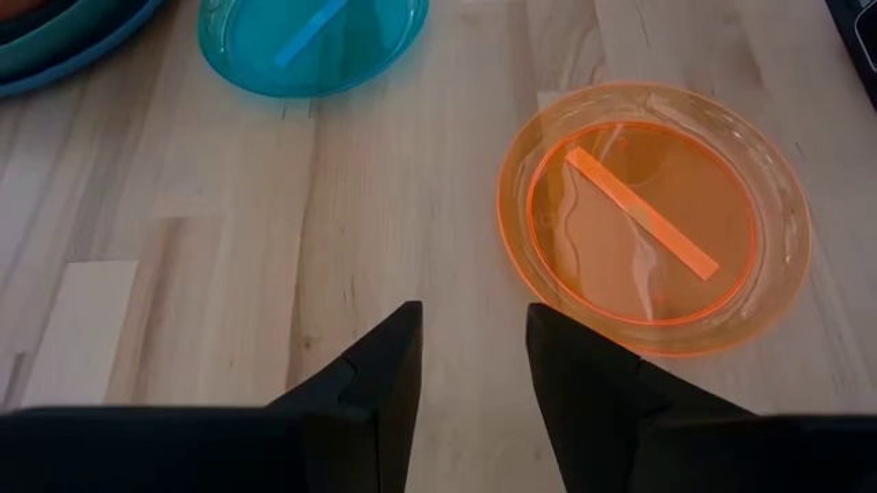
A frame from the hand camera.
* **TCP lateral offset to the orange plate at 652,207 (centimeters):** 10.4 to the right
* **tool tip to the orange plate at 652,207 along axis (centimeters):** 13.8
